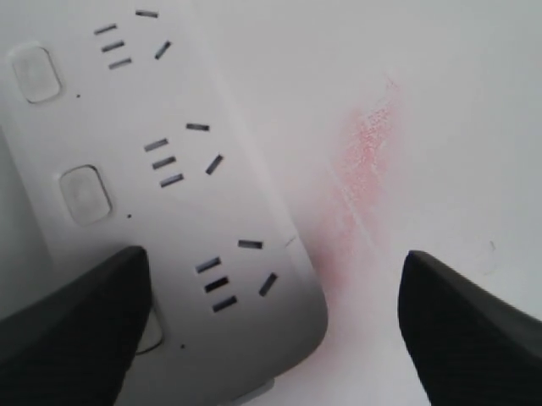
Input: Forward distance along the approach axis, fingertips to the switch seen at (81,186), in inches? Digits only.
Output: 0.8
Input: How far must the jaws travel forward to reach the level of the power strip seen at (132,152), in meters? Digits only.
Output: 0.026
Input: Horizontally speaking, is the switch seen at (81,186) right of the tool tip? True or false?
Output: False
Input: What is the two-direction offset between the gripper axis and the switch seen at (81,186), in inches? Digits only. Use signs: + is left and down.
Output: (+2.3, -1.1)
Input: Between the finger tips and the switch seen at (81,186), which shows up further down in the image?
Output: The finger tips
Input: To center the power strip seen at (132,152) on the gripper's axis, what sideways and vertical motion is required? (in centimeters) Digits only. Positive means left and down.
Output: (+4.4, -3.7)
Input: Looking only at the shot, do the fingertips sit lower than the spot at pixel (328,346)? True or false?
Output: False
